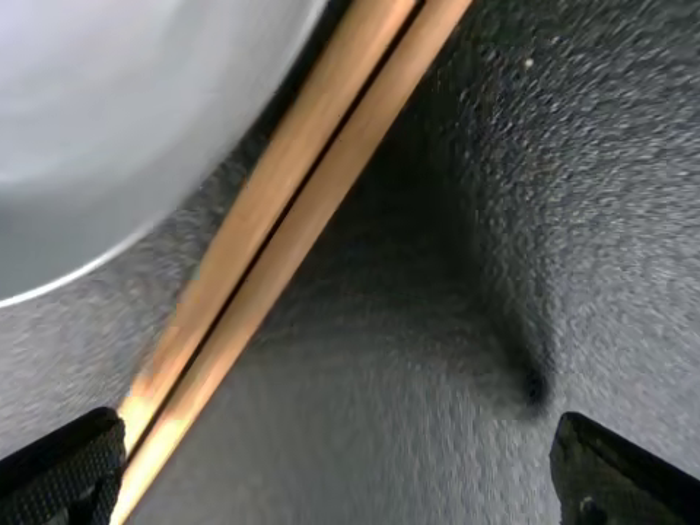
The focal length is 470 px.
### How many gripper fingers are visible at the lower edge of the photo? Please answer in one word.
Two

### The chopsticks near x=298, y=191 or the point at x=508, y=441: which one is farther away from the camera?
point at x=508, y=441

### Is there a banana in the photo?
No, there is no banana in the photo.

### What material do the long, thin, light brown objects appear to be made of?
Wood or bamboo

